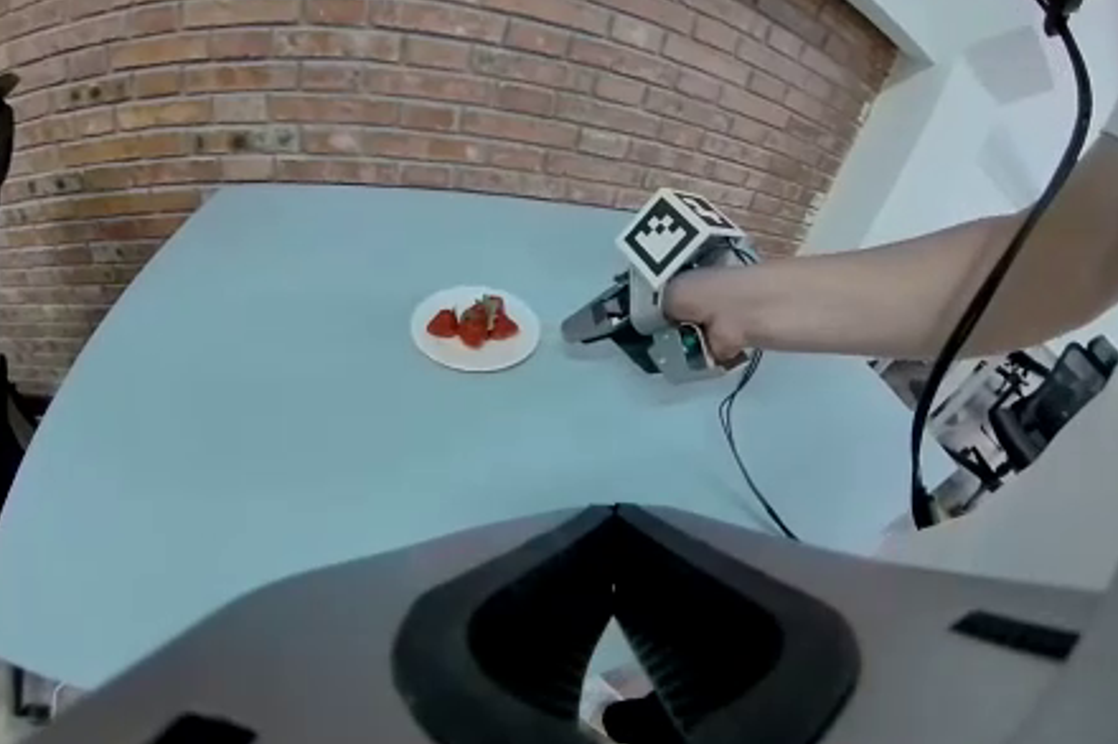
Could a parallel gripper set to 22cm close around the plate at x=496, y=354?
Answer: Yes.
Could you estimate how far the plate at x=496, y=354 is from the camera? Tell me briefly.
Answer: The depth of the plate at x=496, y=354 is 16.8in.
